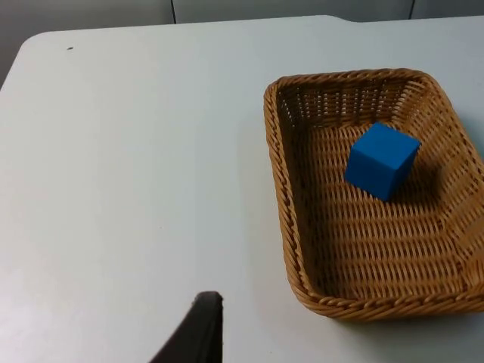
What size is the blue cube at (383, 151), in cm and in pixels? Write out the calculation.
Actual size ≈ 6.8 cm
Edge pixels: (365, 190), (394, 130)
Apparent size = √((394 - 365)² + (190 - 130)²) = 67 px
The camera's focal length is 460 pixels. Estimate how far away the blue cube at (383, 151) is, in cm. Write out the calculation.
Depth = focal length × actual size / apparent size = 460 × 6.8 / 67 = 46.7 cm
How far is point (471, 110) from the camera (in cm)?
59.5
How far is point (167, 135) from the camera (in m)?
0.587
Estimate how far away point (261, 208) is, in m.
0.506
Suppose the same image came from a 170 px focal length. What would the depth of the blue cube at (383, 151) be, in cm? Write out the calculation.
Depth = focal length × actual size / apparent size = 170 × 6.8 / 67 = 17.3 cm
